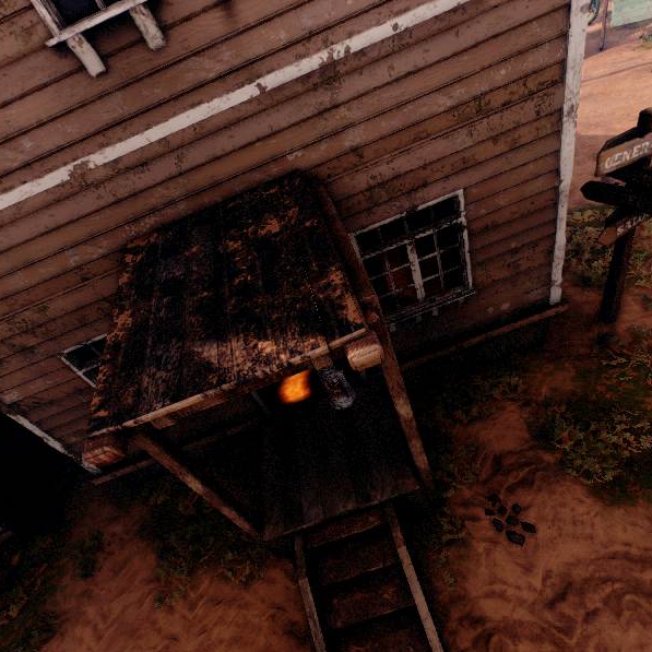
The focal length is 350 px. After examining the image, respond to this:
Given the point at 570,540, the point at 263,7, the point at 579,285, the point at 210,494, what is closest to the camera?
the point at 263,7

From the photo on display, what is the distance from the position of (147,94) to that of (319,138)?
5.19 feet

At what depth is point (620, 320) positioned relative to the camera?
589 centimetres

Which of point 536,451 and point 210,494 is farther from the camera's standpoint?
point 536,451

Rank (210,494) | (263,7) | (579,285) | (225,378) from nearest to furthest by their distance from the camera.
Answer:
(225,378)
(263,7)
(210,494)
(579,285)

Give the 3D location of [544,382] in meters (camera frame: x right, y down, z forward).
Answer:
(3.48, 0.91, 5.53)

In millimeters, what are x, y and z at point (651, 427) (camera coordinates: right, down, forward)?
(4308, 1348, 4580)

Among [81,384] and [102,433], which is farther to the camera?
[81,384]

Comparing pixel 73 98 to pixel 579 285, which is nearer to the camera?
pixel 73 98

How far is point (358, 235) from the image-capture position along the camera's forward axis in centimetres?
445

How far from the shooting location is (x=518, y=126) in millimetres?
3818

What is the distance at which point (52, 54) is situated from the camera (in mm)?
2915

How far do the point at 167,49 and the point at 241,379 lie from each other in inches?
114

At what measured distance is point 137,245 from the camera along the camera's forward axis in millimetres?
3741

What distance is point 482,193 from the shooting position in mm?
4192

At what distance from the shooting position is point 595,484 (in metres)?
4.34

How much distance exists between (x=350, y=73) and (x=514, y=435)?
200 inches

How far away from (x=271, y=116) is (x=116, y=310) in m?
2.33

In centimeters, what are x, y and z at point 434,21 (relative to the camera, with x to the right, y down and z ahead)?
(97, -274, 319)

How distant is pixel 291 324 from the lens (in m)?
2.40

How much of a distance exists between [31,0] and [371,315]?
3.49m

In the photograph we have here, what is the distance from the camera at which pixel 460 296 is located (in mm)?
4929

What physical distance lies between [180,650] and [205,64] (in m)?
6.49
